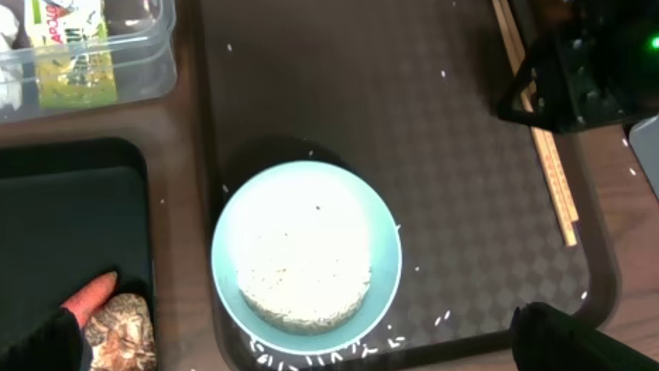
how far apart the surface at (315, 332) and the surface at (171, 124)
7.2 in

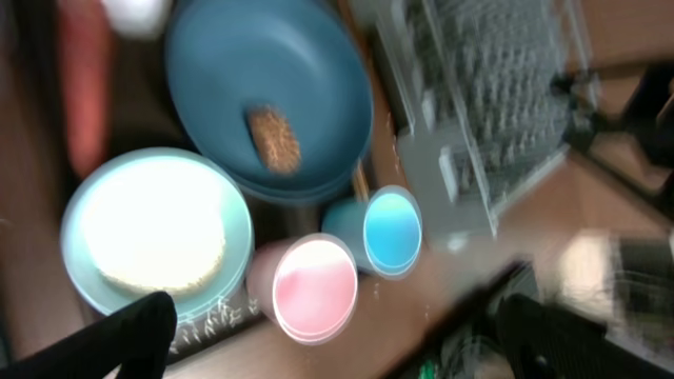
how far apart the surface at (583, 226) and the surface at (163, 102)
37.2 in

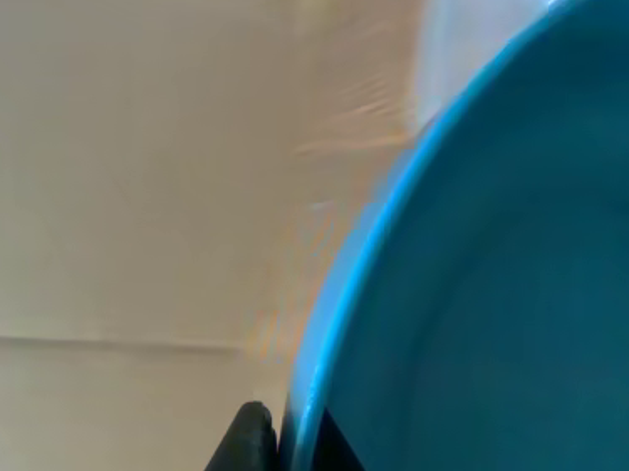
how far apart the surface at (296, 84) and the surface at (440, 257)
22.3 in

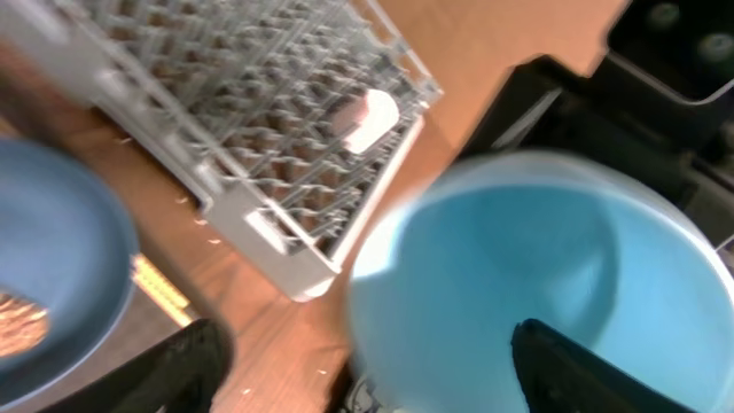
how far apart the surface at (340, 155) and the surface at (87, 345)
15.4 in

